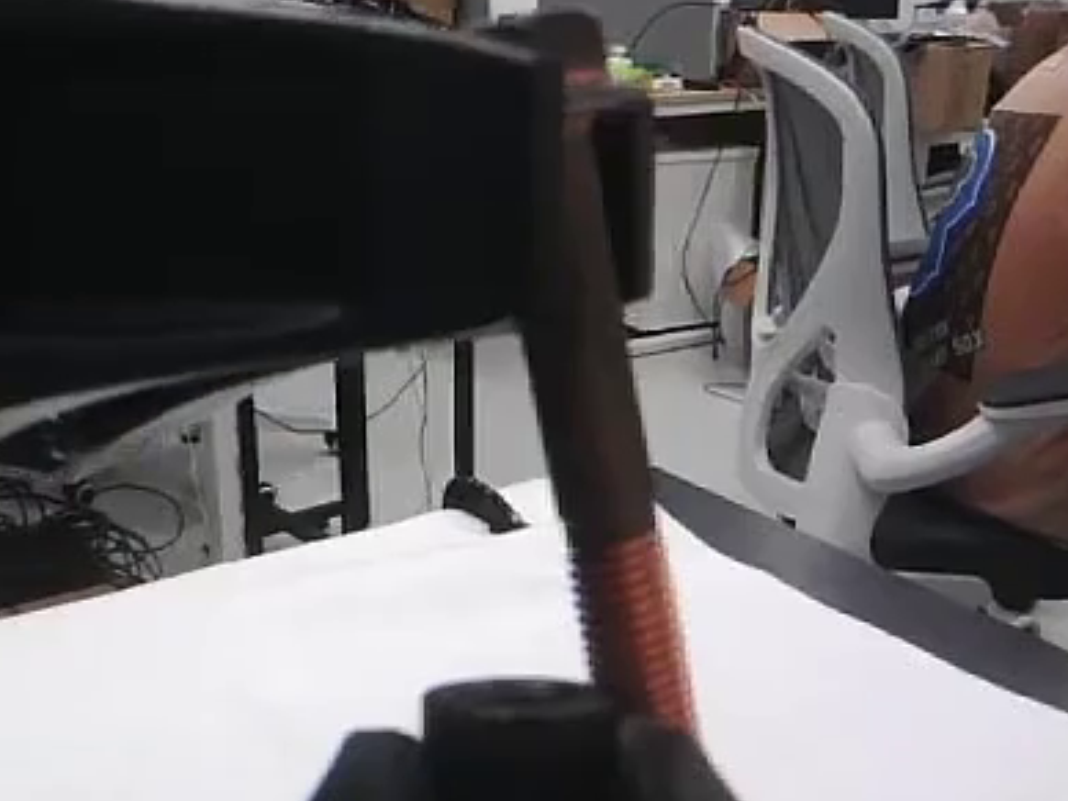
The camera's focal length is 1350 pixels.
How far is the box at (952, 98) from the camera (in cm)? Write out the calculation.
Actual span ≈ 21.3 cm
Edges: (952, 42), (952, 133)
Span in pixels = 133 - 42 = 91 px
Distance = focal length × actual span / span in pixels = 1350 × 21.3 / 91 = 316.0 cm
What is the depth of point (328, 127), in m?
0.110
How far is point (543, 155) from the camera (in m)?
0.108
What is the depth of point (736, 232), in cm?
391.1
